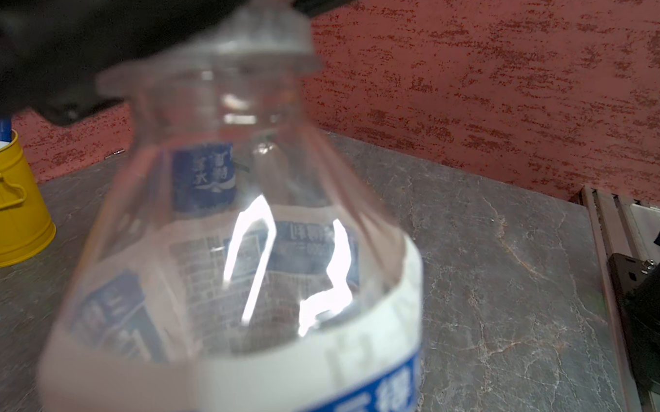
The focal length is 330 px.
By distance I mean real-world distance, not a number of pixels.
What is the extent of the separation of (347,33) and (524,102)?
1.183 feet

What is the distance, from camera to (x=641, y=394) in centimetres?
31.2

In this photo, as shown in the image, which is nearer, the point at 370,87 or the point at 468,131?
the point at 468,131

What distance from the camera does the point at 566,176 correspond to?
25.91 inches

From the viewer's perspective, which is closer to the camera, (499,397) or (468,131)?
(499,397)

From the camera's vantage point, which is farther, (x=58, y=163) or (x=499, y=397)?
(x=58, y=163)

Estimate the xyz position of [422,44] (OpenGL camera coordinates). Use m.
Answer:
(0.170, 0.285, -0.674)

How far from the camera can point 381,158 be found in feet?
2.151

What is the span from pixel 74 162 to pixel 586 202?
865 millimetres

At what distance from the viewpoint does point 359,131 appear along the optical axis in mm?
800

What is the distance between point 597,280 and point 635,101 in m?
0.311

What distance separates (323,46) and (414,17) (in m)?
0.196

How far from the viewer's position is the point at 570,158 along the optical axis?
0.645 m

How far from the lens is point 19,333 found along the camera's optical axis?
0.839 ft

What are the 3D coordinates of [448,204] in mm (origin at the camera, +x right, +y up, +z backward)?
(182, 0, -545)

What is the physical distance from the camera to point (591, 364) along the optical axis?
329 mm

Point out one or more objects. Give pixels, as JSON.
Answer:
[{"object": "white-labelled bottle", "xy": [232, 370]}]

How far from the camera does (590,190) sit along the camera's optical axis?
64.4cm
